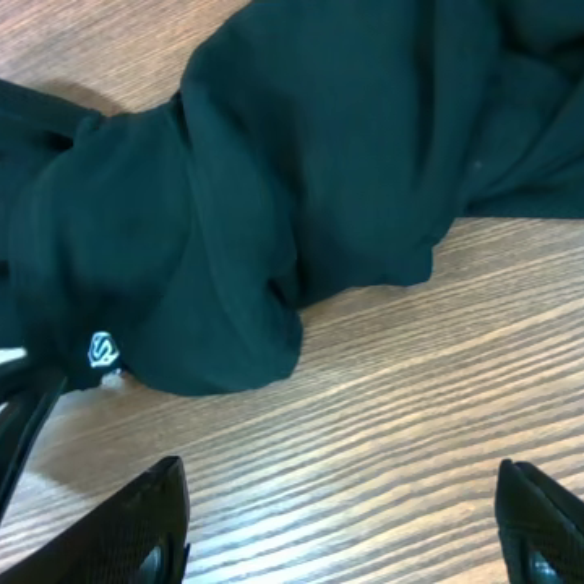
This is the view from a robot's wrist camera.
A puck slides from the small white logo at (101, 347) horizontally toward the right border of the image. Will it go over the image's central vertical line? yes
Which edge of the image, left or right, is the small white logo at (101, 347) closer to than the gripper is? left
